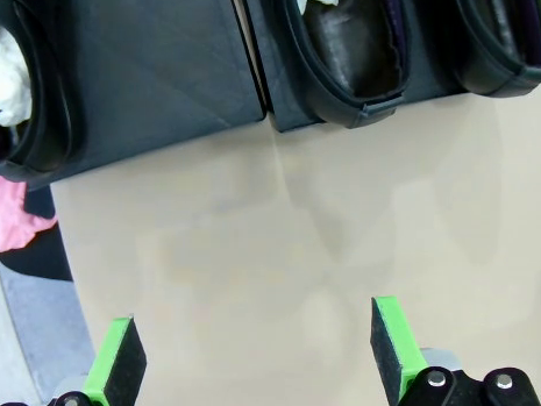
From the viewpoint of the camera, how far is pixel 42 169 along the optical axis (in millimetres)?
266

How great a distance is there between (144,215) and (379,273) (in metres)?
0.231

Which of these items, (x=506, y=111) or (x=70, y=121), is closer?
(x=70, y=121)

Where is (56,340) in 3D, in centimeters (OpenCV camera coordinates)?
(-78.0, 50.8, 135.4)

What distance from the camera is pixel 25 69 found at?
24.8cm

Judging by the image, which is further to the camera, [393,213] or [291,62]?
[393,213]

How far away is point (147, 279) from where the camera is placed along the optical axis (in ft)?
1.301

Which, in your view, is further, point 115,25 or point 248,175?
point 248,175

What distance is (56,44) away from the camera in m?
0.269

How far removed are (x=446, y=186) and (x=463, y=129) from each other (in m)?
0.059

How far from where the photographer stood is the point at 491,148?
376 mm

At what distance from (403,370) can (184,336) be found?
0.336 meters

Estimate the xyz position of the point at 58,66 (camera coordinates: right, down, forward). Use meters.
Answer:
(-0.154, -0.100, 0.271)

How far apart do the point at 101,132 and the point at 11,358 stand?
1540 millimetres

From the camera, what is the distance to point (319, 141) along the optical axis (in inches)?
15.06

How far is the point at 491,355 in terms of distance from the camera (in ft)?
1.274

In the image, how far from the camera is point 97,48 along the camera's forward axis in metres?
0.304
